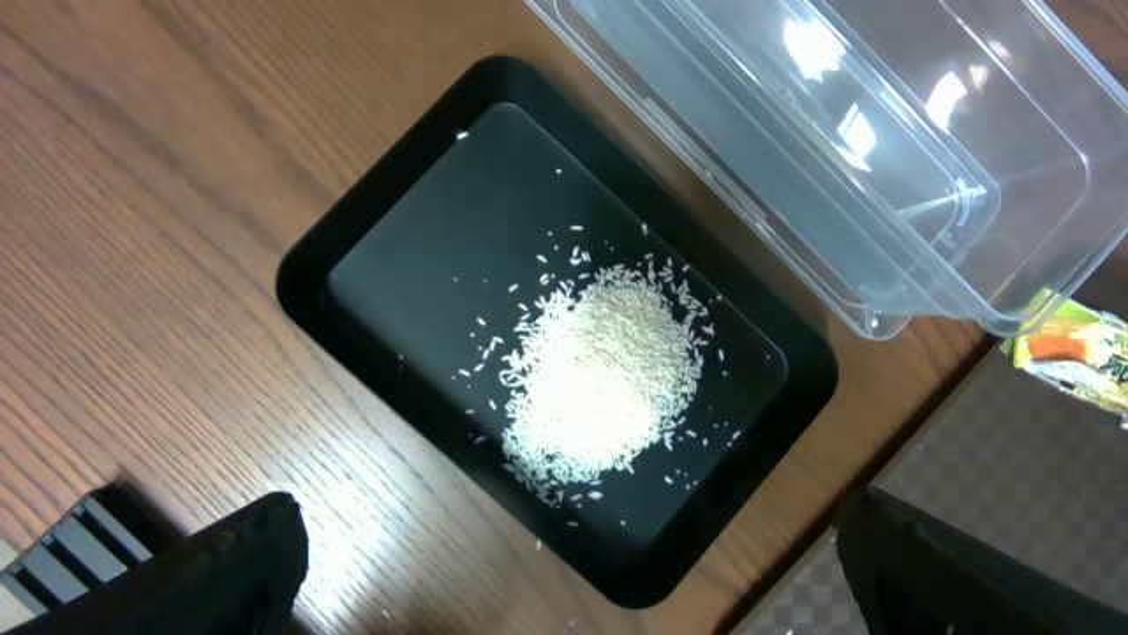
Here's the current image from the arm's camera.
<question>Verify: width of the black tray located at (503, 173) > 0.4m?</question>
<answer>nope</answer>
